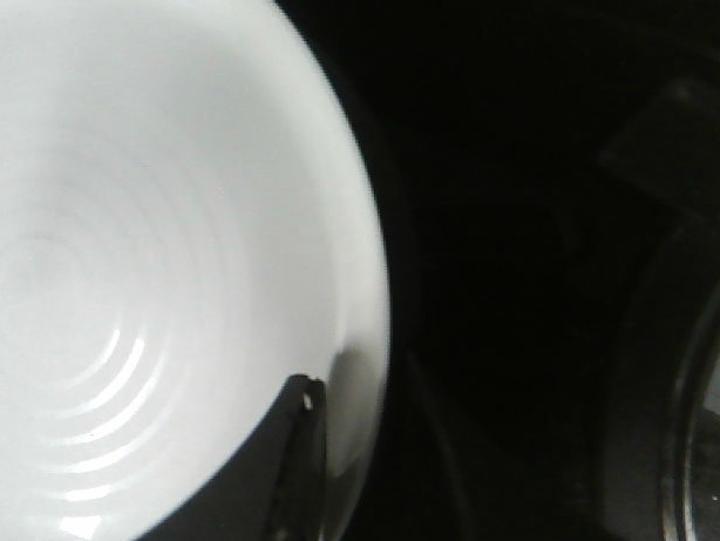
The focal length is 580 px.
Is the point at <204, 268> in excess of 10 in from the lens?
No.
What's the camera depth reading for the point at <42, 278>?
6 in.
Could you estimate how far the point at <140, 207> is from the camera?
6 in.
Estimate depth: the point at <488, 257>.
5 in.
